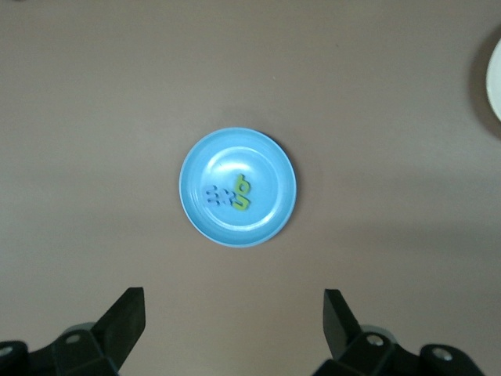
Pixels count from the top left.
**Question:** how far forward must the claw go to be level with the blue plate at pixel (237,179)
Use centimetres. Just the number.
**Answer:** 36

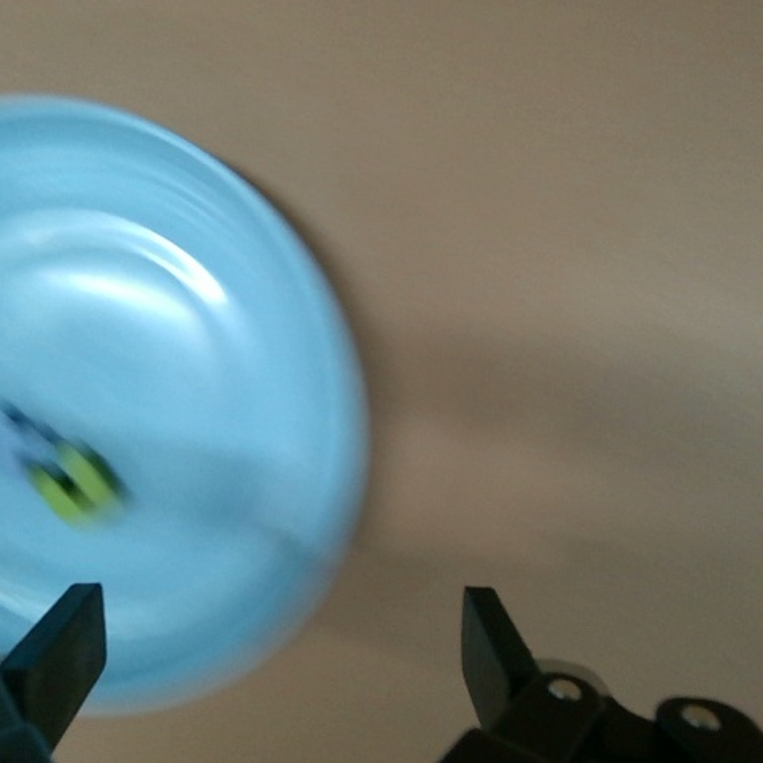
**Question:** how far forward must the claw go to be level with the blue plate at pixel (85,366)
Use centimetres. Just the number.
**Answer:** 6

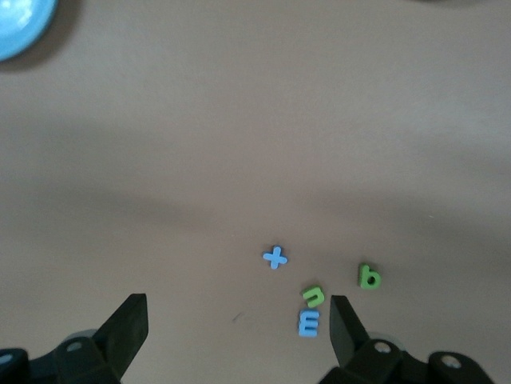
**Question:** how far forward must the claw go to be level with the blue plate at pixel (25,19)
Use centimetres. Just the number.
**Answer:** 18

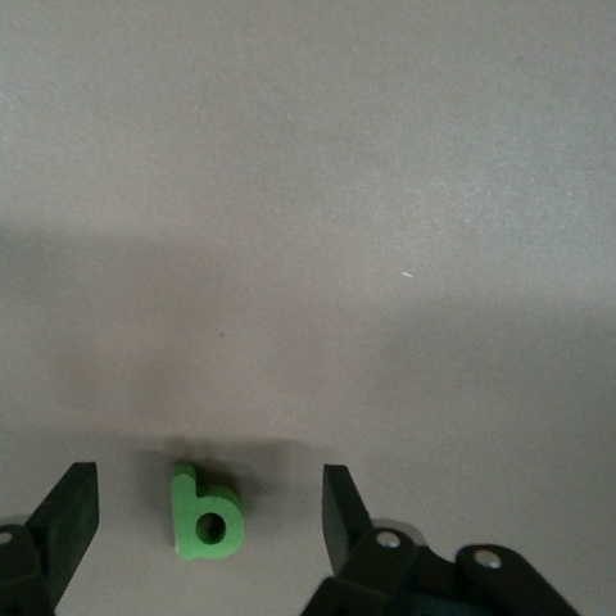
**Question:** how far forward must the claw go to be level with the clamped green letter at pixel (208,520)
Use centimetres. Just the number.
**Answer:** 1

